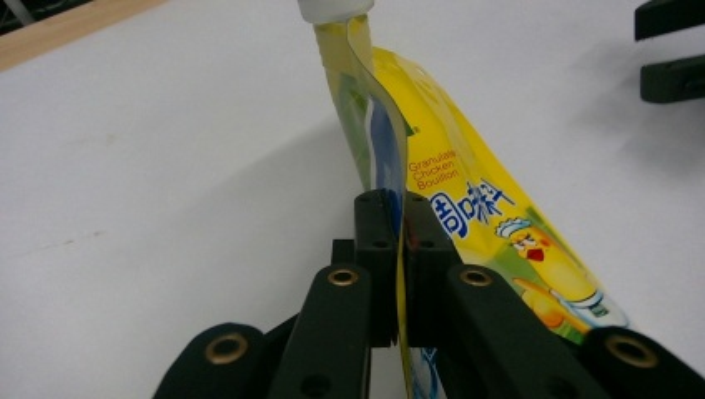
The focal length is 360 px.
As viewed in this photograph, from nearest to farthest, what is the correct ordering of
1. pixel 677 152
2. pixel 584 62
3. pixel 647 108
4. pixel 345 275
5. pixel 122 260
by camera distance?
pixel 345 275
pixel 122 260
pixel 677 152
pixel 647 108
pixel 584 62

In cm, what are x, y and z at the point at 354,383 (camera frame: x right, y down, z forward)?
(0.0, 2.5, 4.8)

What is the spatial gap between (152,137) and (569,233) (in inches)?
9.69

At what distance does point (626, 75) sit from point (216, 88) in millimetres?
287

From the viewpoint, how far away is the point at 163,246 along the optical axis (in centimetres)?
18.2

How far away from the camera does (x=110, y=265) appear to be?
17.7 centimetres

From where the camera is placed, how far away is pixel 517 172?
20.6 cm

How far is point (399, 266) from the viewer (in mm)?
82

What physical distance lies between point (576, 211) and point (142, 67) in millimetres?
301

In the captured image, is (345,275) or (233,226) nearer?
(345,275)

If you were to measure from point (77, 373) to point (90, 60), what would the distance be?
227 millimetres

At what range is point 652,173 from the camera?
0.671 ft

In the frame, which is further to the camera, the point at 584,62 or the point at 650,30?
the point at 584,62

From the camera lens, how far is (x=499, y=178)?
0.645 ft

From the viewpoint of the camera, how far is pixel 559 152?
214 millimetres

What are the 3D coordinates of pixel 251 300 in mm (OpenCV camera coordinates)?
(-47, 47, 167)

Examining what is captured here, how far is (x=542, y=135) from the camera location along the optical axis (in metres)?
0.22
